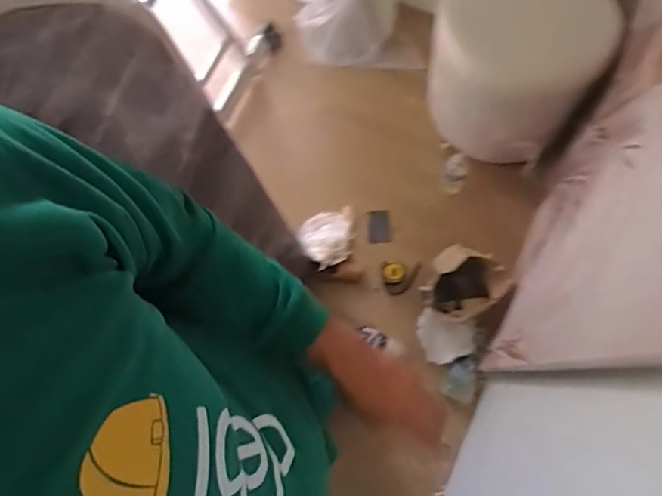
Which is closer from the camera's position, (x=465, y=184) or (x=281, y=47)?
(x=465, y=184)

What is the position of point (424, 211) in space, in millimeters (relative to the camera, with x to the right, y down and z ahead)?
(303, -117, 1598)

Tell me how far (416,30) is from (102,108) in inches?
52.11

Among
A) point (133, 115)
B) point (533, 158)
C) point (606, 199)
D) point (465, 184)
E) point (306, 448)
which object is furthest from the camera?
point (465, 184)

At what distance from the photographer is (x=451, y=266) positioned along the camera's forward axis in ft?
4.34

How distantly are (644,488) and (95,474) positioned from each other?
0.73 m

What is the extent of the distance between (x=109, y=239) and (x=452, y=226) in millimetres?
1406

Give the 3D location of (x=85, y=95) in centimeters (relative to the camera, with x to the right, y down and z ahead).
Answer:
(-21.5, -13.6, 46.5)

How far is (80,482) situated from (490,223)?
1443mm

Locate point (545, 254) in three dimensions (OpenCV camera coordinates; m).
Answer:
(0.489, 0.014, 1.106)

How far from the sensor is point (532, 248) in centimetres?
128.5

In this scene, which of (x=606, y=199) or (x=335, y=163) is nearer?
(x=606, y=199)

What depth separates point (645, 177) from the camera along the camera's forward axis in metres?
0.68

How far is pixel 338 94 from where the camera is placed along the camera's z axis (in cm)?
172.1

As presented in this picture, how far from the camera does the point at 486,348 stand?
4.512ft

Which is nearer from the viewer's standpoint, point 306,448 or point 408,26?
point 306,448

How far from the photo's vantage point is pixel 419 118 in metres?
1.64

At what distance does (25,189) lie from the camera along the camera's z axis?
0.708 feet

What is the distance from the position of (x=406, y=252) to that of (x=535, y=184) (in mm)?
453

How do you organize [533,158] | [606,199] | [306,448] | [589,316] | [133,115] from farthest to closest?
[533,158] > [606,199] > [589,316] > [133,115] > [306,448]

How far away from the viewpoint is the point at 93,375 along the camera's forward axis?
0.22 metres

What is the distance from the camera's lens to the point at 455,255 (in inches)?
53.21

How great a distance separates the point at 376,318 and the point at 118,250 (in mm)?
1238
